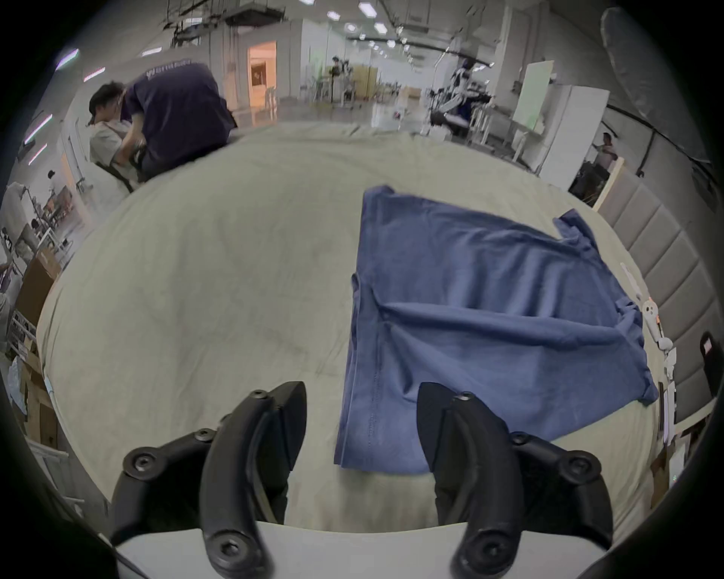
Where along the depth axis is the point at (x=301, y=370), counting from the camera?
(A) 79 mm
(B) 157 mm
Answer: (B)
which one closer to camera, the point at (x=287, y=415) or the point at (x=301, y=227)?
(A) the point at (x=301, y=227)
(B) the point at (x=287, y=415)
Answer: (B)
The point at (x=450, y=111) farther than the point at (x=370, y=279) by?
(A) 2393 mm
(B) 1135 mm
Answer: (A)
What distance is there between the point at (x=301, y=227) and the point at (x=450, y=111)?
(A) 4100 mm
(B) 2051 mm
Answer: (A)
